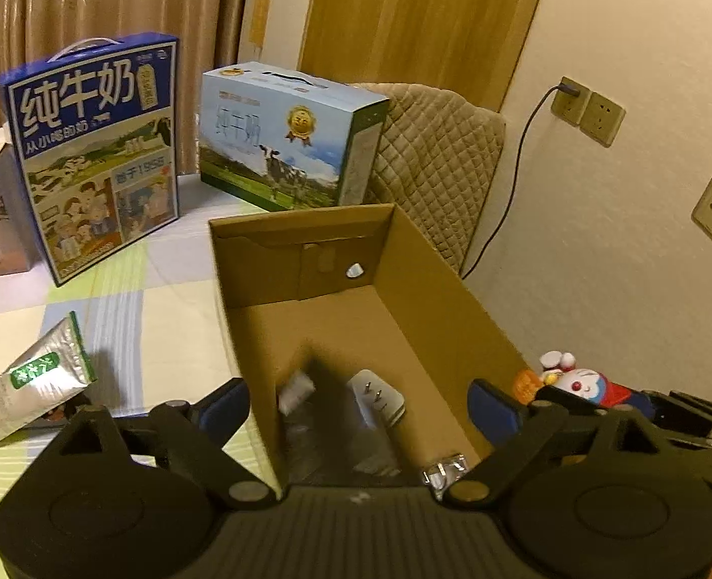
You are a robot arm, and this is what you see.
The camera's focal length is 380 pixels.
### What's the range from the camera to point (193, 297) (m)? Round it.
0.43m

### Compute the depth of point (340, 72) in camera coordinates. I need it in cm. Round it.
60cm

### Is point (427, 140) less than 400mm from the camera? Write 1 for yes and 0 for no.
0

